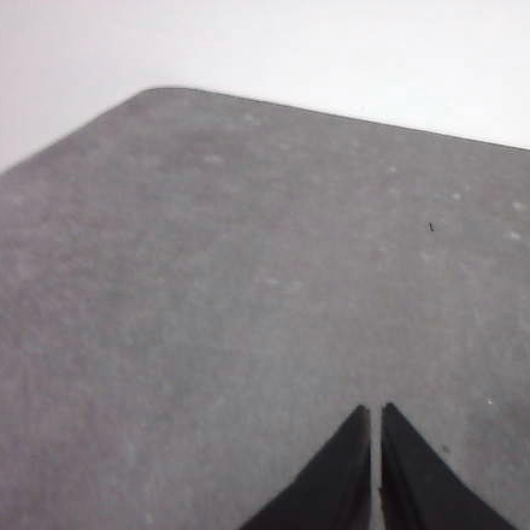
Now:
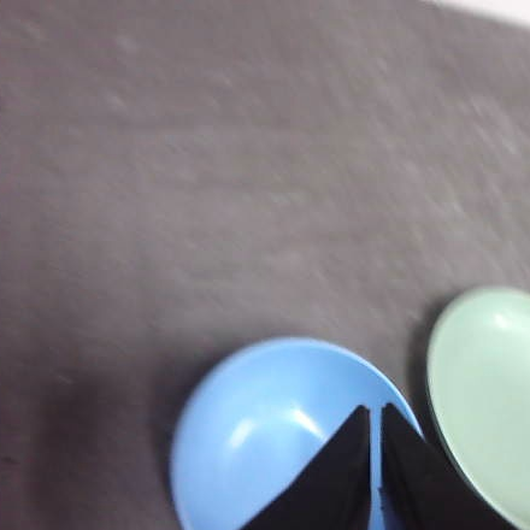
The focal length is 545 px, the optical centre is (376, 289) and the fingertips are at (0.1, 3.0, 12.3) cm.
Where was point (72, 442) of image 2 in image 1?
[499, 450]
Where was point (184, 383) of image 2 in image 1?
out of view
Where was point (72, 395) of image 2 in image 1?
[498, 415]
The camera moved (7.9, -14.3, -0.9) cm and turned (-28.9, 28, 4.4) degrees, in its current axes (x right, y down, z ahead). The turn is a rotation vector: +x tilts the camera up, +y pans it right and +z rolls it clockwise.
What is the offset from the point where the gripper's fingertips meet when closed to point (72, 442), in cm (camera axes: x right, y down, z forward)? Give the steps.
Match in image 1: (499, 450)
Lens distortion: small
Corrected for the turn = (499, 450) rotated by (28.9, -28, -4.4) degrees = (222, 164)
Disparity in y = 164 - 442 = -278 px
Pixels from centre = 164 - 289 = -125 px
Depth = (focal length · move down - pixels from centre · move ahead) / disparity = (545 · (-14.3) - (-125) · (-0.9)) / (-278) = (-7793.5 - 112.5) / (-278) = -7906 / (-278) = 28.4 cm
Right of the camera ≈ -15.7 cm
Down from the camera ≈ 7.9 cm
Offset = (right, down, depth) - fingertips = (-15.7, 7.9, 28.4) - (0.1, 3.0, 12.3) = (-15.8, 4.9, 16.1) cm
Between the fingers? no
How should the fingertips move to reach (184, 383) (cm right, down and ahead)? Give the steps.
Match in image 1: out of view, so can't triangulate
Depth by eye ≈ 32.9 cm
Right of the camera = (x - centre x) · depth / focal length = (184 - 376) · 32.9 / 545 = -11.6 cm
Down from the camera = (y - centre y) · depth / focal length = (383 - 289) · 32.9 / 545 = 5.7 cm
Offset = (right, down, depth) - fingertips = (-11.6, 5.7, 32.9) - (0.1, 3.0, 12.3) = (-11.7, 2.7, 20.6) cm
Between the fingers? no
